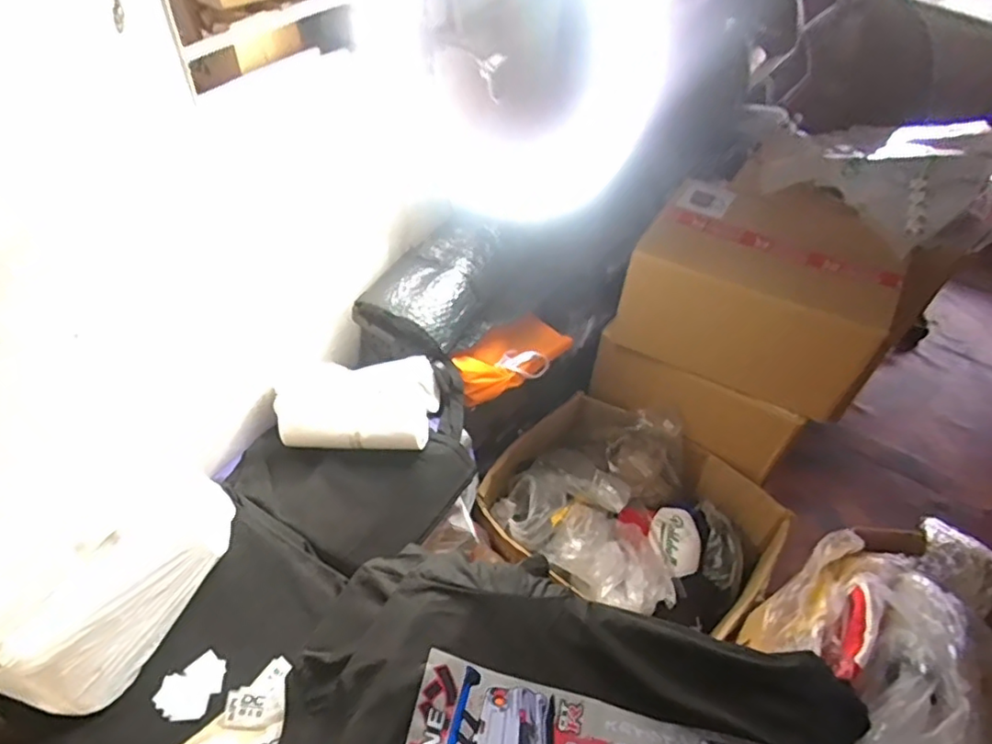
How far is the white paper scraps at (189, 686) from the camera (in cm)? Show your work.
Edge pixels: (214, 651), (163, 719)
True size ≈ 10.9 cm
Apparent size = √((214 - 163)² + (719 - 651)²) = 85 px
Focal length ≈ 620 px
Distance from the camera = focal length × true size / apparent size = 620 × 10.9 / 85 = 79.5 cm
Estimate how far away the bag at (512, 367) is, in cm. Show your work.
Edge pixels: (463, 392), (572, 338)
True size ≈ 24.6 cm
Apparent size = √((572 - 463)² + (392 - 338)²) = 122 px
Distance from the camera = focal length × true size / apparent size = 620 × 24.6 / 122 = 125.0 cm
